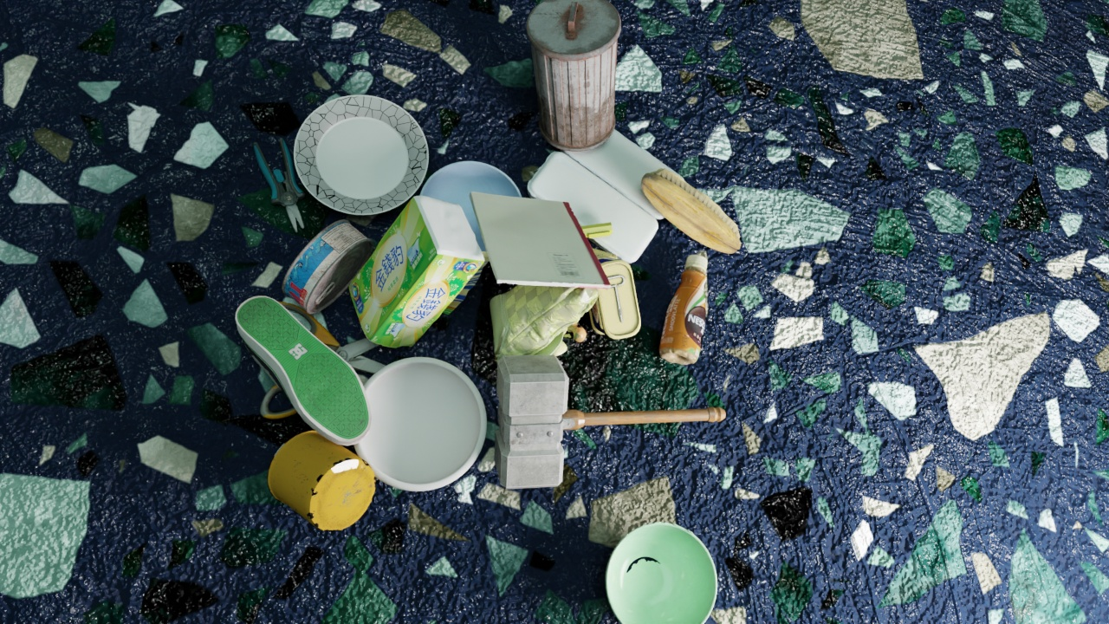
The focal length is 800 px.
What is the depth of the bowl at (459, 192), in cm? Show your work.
Opposite edges: (420, 191), (484, 249)
True size across the line of sight ≈ 12.7 cm
Size in pixels = √((484 - 420)² + (249 - 191)²) = 86 px
Depth = focal length × true size / size in pixels = 800 × 12.7 / 86 = 118.1 cm
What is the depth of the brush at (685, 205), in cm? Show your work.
Opposite edges: (643, 176), (740, 248)
True size across the line of sight ≈ 18.6 cm
Size in pixels = √((740 - 643)² + (248 - 176)²) = 121 px
Depth = focal length × true size / size in pixels = 800 × 18.6 / 121 = 123.0 cm
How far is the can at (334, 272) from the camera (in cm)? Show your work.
Opposite edges: (355, 227), (296, 303)
True size across the line of sight ≈ 13.0 cm
Size in pixels = √((355 - 296)² + (303 - 227)²) = 96 px
Depth = focal length × true size / size in pixels = 800 × 13.0 / 96 = 108.3 cm
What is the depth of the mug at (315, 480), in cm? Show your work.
Opposite edges: (278, 449), (365, 512)
True size across the line of sight ≈ 13.5 cm
Size in pixels = √((365 - 278)² + (512 - 449)²) = 107 px
Depth = focal length × true size / size in pixels = 800 × 13.5 / 107 = 100.9 cm
